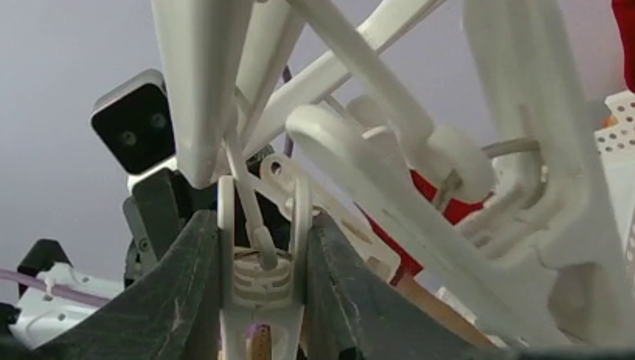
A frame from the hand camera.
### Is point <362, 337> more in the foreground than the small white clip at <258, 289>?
yes

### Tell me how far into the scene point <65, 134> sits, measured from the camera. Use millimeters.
840 mm

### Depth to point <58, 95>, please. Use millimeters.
820 mm

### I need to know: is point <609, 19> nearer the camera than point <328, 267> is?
no

